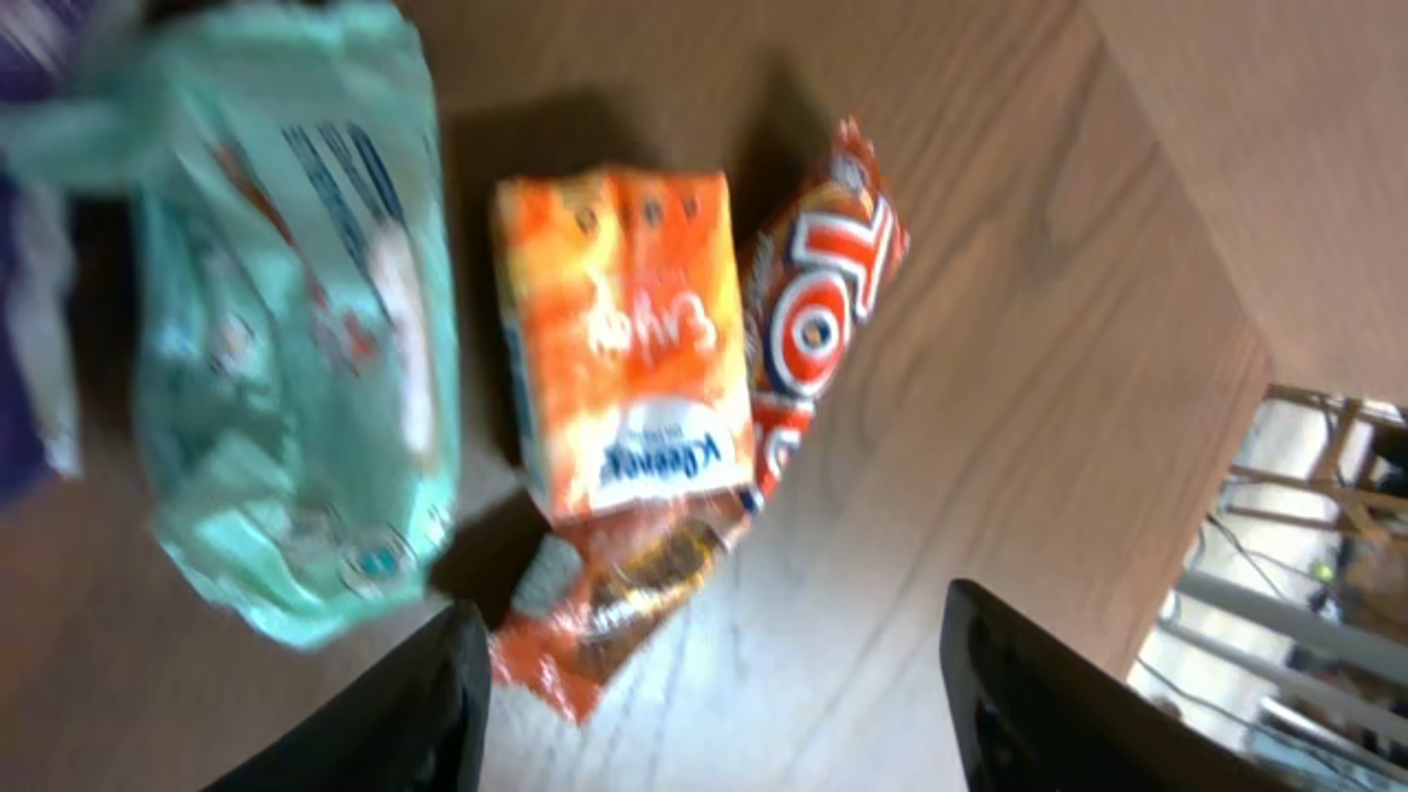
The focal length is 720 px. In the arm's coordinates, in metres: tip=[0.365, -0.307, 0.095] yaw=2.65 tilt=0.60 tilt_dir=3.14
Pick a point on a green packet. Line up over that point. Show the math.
Green packet: pixel (256, 122)
Spot straight below the gripper: (492, 473)
Error right in the image: about -0.046 m
Error up in the image: about 0.073 m
Image right, in the arm's axes = (cos(yaw), sin(yaw)) = (cos(2.65), sin(2.65)) = (-0.882, 0.472)
Image up, in the arm's axes = (-sin(yaw), cos(yaw)) = (-0.472, -0.882)
Move = error right * image right + error up * image up = -0.046 * (-0.882, 0.472) + 0.073 * (-0.472, -0.882) = (0.006, -0.086) m
Goal = tip + move = (0.365, -0.307) + (0.006, -0.086) = (0.371, -0.393) m
Distance to move = sqrt(0.006^2 + (-0.086)^2) = 0.086 m
Lined up before the move (within 0.02 m)? 0.086 >= 0.02, so no
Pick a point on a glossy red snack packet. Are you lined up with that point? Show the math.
Glossy red snack packet: pixel (623, 562)
Spot straight below the gripper: (492, 473)
Error right in the image: about 0.027 m
Error up in the image: about -0.021 m
Image right, in the arm's axes = (cos(yaw), sin(yaw)) = (cos(2.65), sin(2.65)) = (-0.882, 0.472)
Image up, in the arm's axes = (-sin(yaw), cos(yaw)) = (-0.472, -0.882)
Move = error right * image right + error up * image up = 0.027 * (-0.882, 0.472) + (-0.021) * (-0.472, -0.882) = (-0.014, 0.031) m
Goal = tip + move = (0.365, -0.307) + (-0.014, 0.031) = (0.351, -0.276) m
Distance to move = sqrt((-0.014)^2 + 0.031^2) = 0.034 m
Lined up (within 0.02 m)? 0.034 >= 0.02, so no
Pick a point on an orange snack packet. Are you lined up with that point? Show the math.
Orange snack packet: pixel (619, 273)
Spot straight below the gripper: (492, 473)
Error right in the image: about 0.021 m
Error up in the image: about 0.051 m
Image right, in the arm's axes = (cos(yaw), sin(yaw)) = (cos(2.65), sin(2.65)) = (-0.882, 0.472)
Image up, in the arm's axes = (-sin(yaw), cos(yaw)) = (-0.472, -0.882)
Move = error right * image right + error up * image up = 0.021 * (-0.882, 0.472) + 0.051 * (-0.472, -0.882) = (-0.043, -0.035) m
Goal = tip + move = (0.365, -0.307) + (-0.043, -0.035) = (0.322, -0.342) m
Distance to move = sqrt((-0.043)^2 + (-0.035)^2) = 0.055 m
Lined up (within 0.02 m)? 0.055 >= 0.02, so no
